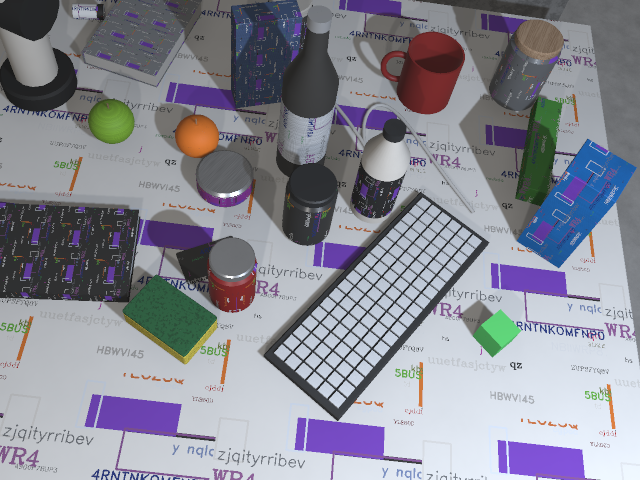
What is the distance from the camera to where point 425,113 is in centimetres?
120.0

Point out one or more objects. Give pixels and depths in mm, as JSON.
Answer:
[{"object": "box", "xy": [539, 152], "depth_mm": 1141}]

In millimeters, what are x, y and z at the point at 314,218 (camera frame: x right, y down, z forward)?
(-8, -29, 983)

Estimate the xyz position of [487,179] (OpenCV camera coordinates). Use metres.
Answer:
(0.268, -0.097, 1.149)

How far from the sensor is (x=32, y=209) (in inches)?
39.95

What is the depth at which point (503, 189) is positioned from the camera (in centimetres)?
114.3

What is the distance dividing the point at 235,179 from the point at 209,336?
238 mm

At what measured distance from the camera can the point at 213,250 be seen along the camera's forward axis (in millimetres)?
913

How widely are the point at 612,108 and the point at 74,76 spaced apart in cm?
191.0

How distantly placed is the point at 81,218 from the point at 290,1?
1.418 ft

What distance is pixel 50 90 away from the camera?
3.616ft

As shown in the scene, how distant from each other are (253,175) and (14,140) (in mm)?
369

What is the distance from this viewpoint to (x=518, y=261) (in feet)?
3.54

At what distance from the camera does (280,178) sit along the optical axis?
110.9cm

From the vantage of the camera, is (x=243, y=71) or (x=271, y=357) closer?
(x=271, y=357)

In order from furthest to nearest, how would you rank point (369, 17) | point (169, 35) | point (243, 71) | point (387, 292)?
point (369, 17)
point (169, 35)
point (243, 71)
point (387, 292)

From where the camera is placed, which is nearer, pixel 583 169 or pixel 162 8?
pixel 583 169

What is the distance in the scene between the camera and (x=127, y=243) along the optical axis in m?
1.00
